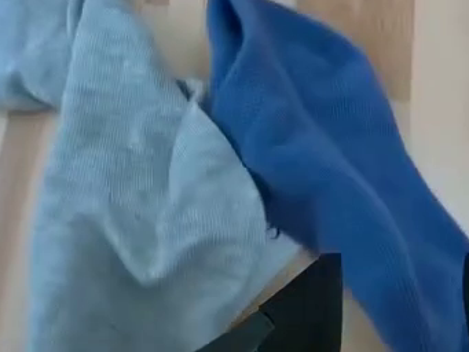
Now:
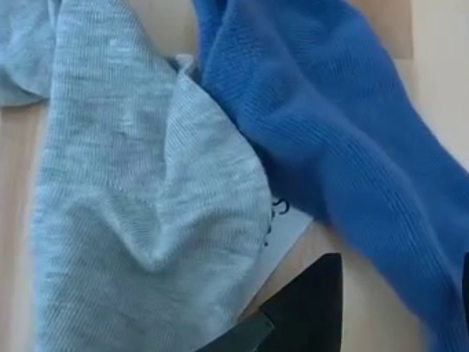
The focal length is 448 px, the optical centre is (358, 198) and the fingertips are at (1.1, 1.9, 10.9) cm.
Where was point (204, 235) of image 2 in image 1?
[199, 259]
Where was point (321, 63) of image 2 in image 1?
[323, 101]
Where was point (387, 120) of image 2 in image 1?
[380, 161]
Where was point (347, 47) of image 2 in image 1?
[349, 87]
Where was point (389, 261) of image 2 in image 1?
[368, 293]
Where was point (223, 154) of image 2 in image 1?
[225, 183]
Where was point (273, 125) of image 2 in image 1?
[273, 158]
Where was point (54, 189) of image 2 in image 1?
[57, 199]
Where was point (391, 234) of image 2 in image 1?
[373, 268]
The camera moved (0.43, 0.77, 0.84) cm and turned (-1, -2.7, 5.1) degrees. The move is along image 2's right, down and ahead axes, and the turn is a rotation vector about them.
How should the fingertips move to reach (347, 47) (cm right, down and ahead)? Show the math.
Same point in image 1: (349, 87)
Lens distortion: small
Corrected for the turn = (349, 87) rotated by (1, 2.7, -5.1) degrees = (360, 79)
Disparity in y = 79 - 47 = 32 px
Pixels from centre = 79 - 198 = -119 px
Depth = (focal length × move down - pixels from centre × move ahead) / disparity = (448 × 0.77 - (-119) × 0.84) / 32 = (344.96 - (-99.96)) / 32 = 444.92 / 32 = 13.9 cm
Right of the camera = (x - centre x) × depth / focal length = (347 - 358) × 13.9 / 448 = -0.3 cm
Down from the camera = (y - centre y) × depth / focal length = (47 - 198) × 13.9 / 448 = -4.7 cm
Offset = (right, down, depth) - fingertips = (-0.3, -4.7, 13.9) - (1.1, 1.9, 10.9) = (-1.4, -6.6, 3.0) cm
Between the fingers? no
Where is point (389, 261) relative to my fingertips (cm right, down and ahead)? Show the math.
Same point in image 1: (368, 293)
Lens distortion: small
Corrected for the turn = (368, 293) rotated by (1, 2.7, -5.1) degrees = (397, 283)
Disparity in y = 283 - 261 = 22 px
Pixels from centre = 283 - 198 = 85 px
Depth = (focal length × move down - pixels from centre × move ahead) / disparity = (448 × 0.77 - 85 × 0.84) / 22 = (344.96 - 71.4) / 22 = 273.56 / 22 = 12.4 cm
Right of the camera = (x - centre x) × depth / focal length = (389 - 358) × 12.4 / 448 = 0.9 cm
Down from the camera = (y - centre y) × depth / focal length = (261 - 198) × 12.4 / 448 = 1.7 cm
Offset = (right, down, depth) - fingertips = (0.9, 1.7, 12.4) - (1.1, 1.9, 10.9) = (-0.2, -0.2, 1.5) cm
Between the fingers? no
